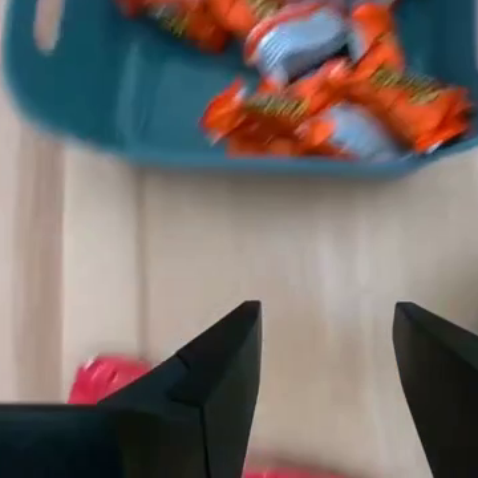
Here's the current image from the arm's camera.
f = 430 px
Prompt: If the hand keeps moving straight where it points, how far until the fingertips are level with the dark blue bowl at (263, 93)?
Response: Roughly 124 mm.

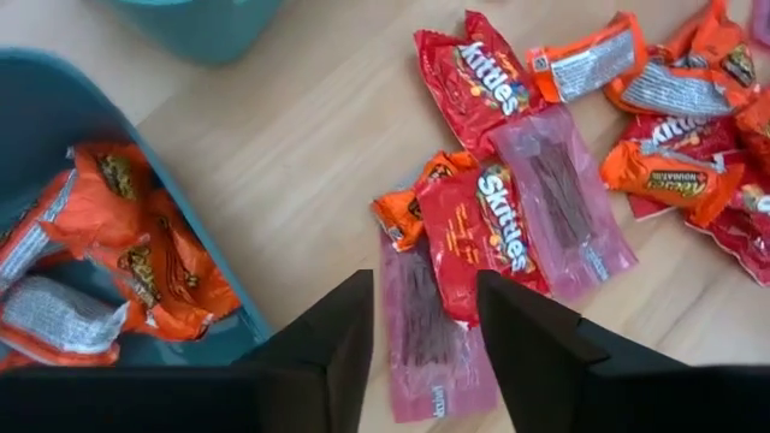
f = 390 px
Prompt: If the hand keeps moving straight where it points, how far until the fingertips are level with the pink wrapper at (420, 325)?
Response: Roughly 86 mm.

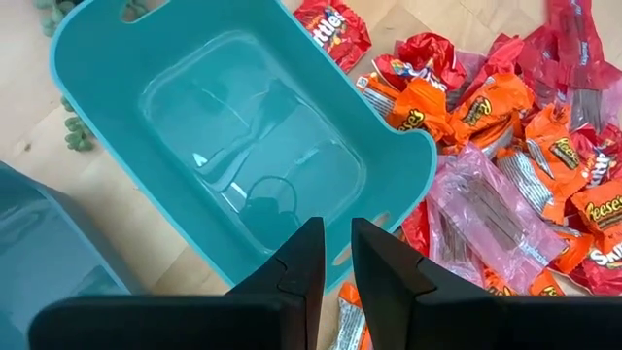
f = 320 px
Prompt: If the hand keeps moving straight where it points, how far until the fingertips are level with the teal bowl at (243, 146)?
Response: Roughly 145 mm.

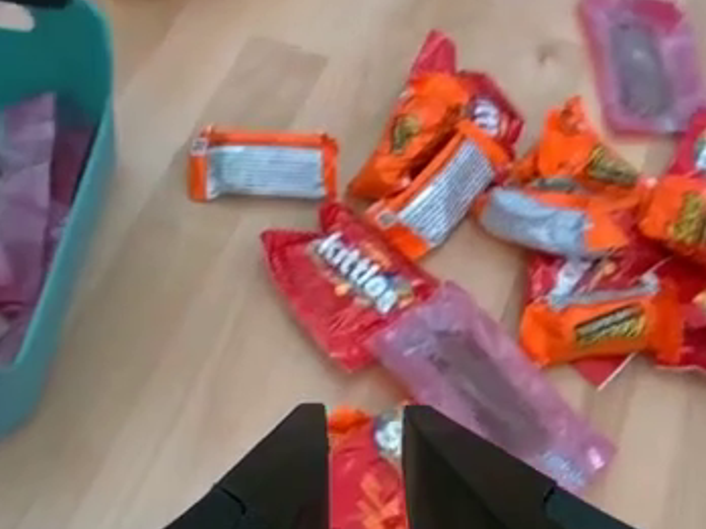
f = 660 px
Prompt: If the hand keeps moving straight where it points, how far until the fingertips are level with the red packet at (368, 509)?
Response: Roughly 128 mm.

